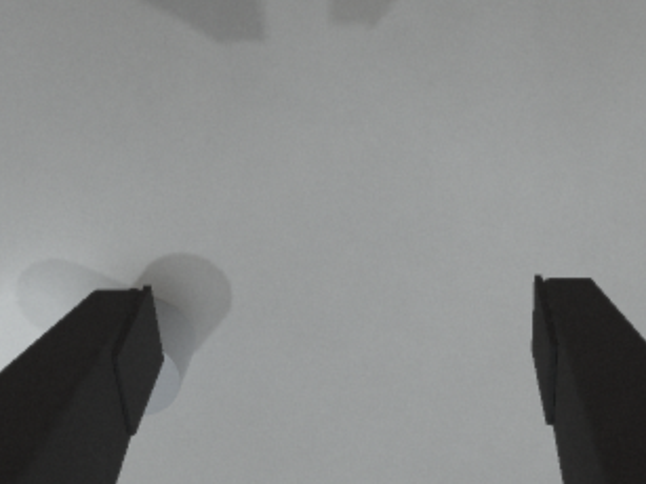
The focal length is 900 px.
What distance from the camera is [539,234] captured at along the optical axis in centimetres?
15.2

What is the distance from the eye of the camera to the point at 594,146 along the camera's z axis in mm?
143

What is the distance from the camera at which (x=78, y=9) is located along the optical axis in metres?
0.141

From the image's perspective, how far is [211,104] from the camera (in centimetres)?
14.6

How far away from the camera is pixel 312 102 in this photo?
0.144 meters

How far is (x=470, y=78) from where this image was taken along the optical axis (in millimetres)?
139

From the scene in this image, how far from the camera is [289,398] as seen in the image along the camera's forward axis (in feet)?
0.575
